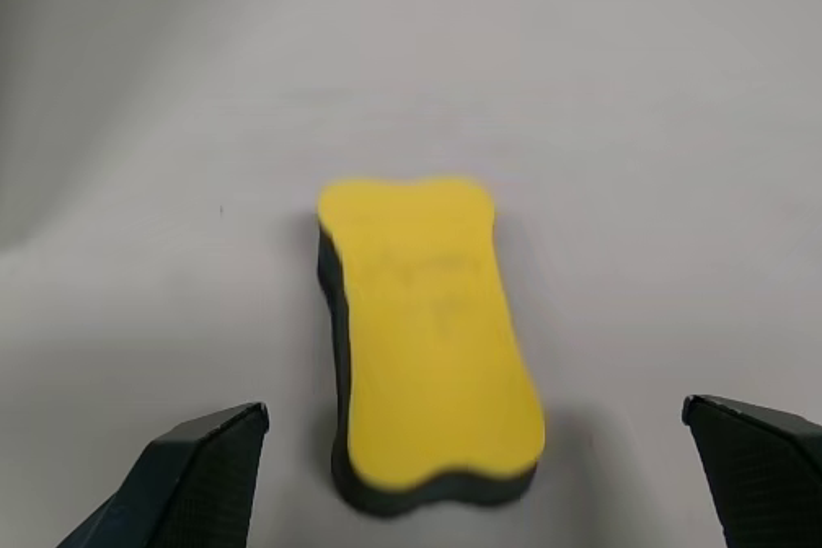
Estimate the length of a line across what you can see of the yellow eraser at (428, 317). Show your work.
True size ≈ 6.8 cm
Endpoints: (420, 181), (441, 500)
Apparent size = √((441 − 420)² + (500 − 181)²) = 320 px
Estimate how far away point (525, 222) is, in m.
0.157
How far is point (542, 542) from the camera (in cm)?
12.3
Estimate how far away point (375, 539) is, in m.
0.121
